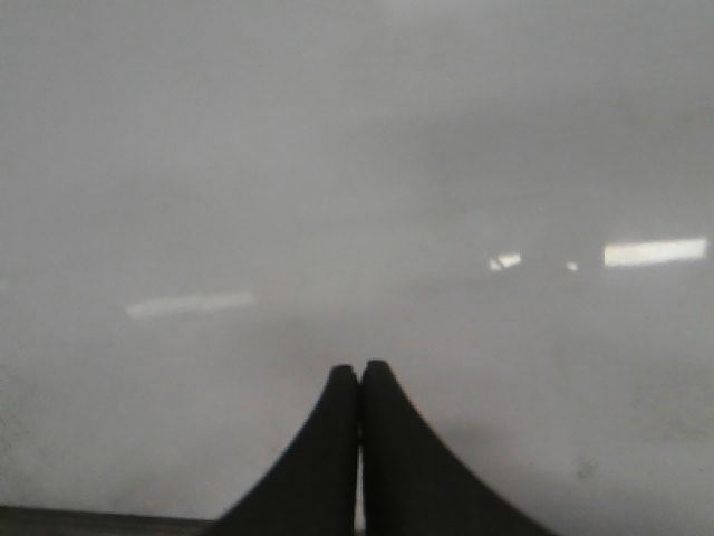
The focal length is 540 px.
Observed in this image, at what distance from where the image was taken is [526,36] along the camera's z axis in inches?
7.02

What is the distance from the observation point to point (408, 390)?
194mm

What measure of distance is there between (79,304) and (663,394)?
229mm

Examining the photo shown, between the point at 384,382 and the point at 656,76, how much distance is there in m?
0.13

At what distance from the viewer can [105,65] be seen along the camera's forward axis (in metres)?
0.23

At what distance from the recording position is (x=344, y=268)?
19.7cm

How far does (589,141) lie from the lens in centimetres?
17.1

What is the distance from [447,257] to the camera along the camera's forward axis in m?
0.18

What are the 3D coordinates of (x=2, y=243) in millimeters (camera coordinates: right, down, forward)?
(-167, -6, 256)

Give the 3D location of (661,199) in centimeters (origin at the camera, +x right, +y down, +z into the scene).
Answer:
(9.0, -1.7, 16.5)

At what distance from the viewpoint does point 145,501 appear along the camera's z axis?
0.24m

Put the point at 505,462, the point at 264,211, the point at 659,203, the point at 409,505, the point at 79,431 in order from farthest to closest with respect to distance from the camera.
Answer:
the point at 79,431, the point at 264,211, the point at 505,462, the point at 659,203, the point at 409,505

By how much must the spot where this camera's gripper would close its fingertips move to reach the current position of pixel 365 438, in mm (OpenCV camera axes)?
(0, -2, -27)

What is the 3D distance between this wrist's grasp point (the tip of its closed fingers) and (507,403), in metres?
0.09

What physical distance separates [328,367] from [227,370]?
0.146 ft

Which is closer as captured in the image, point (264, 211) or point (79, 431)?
point (264, 211)

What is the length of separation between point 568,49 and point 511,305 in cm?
8.3

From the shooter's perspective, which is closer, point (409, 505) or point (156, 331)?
point (409, 505)

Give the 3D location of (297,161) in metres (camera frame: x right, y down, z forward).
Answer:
(-0.024, -0.035, 0.202)

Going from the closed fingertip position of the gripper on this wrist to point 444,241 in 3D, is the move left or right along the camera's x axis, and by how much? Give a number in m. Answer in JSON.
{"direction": "right", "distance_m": 0.028}

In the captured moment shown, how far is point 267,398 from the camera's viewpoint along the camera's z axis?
21.3 centimetres

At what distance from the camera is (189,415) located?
0.23 m

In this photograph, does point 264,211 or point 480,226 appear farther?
point 264,211

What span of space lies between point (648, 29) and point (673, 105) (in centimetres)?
2.5

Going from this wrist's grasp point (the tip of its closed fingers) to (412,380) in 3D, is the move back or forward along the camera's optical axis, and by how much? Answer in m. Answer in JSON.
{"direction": "forward", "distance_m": 0.076}

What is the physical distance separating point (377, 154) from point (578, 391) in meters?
0.10

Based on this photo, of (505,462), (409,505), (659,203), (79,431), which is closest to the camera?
(409,505)
